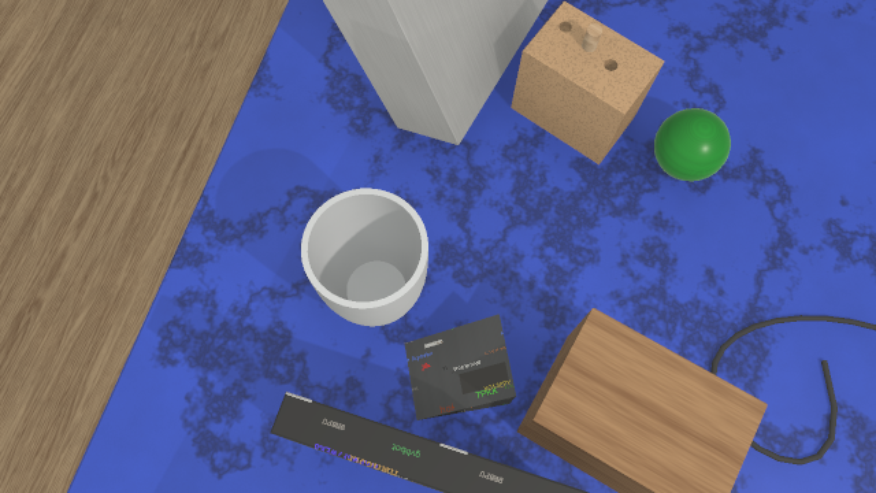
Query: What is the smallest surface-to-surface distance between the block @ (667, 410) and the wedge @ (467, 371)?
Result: 10 mm.
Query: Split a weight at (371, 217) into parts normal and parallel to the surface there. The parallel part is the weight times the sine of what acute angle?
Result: 86°.
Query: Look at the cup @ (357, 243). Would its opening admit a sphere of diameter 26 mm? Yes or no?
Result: Yes.
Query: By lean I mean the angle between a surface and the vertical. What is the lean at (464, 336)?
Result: 57°.
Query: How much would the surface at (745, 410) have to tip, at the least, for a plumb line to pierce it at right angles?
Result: 0°.
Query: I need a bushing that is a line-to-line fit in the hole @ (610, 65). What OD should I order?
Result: 8 mm.
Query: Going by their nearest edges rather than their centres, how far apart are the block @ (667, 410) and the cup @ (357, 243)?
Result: 77 mm.
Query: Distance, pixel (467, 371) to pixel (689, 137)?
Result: 181 mm.
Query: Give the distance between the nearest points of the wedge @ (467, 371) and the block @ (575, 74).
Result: 123 mm.
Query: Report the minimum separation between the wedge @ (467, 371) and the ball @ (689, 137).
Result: 137 mm.
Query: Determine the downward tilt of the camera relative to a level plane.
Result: 71°.
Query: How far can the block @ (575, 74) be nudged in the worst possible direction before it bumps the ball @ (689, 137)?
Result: 17 mm.
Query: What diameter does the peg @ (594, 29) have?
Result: 8 mm.
